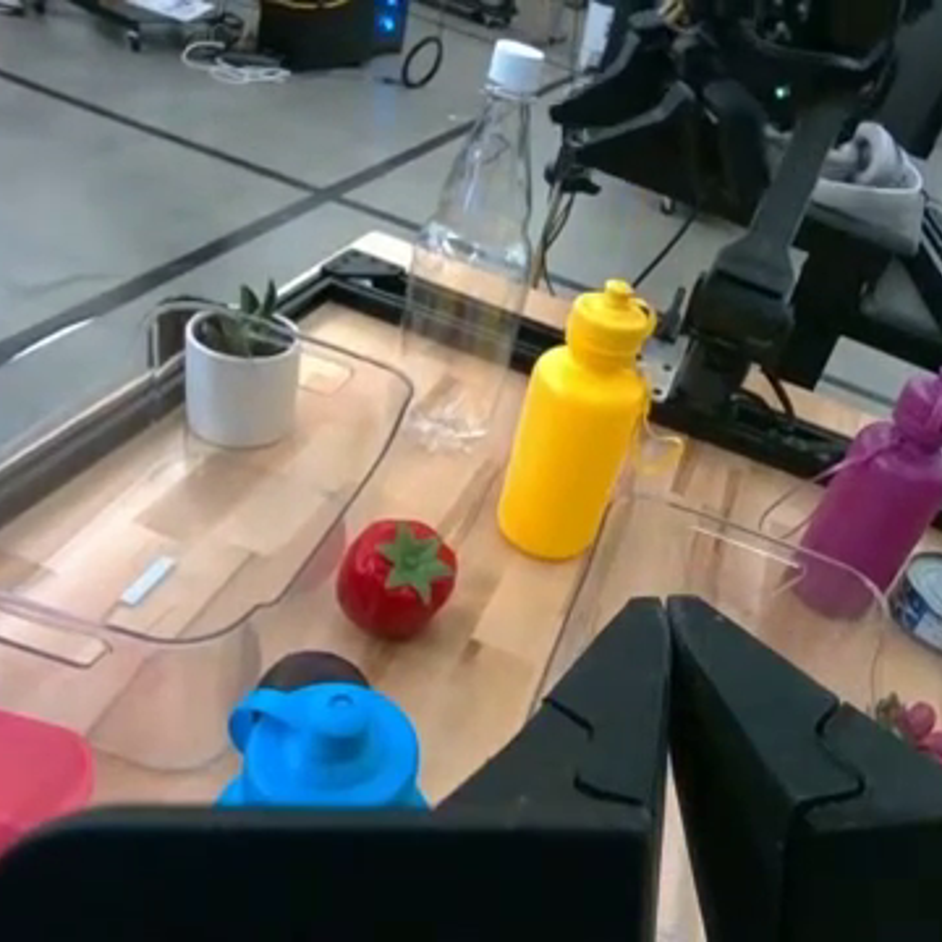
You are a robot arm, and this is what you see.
If you flipped this picture across its horizontal axis, on which side of the cap at 610,325 would the blue bottle at 325,736 be: right or left?
Answer: left
Would turning the camera left reduce the error in centring the blue bottle at 325,736?
Answer: yes
Would `dist(the cap at 610,325) > dist(the blue bottle at 325,736)` evaluate to true, with dist measured from the camera?
Answer: yes
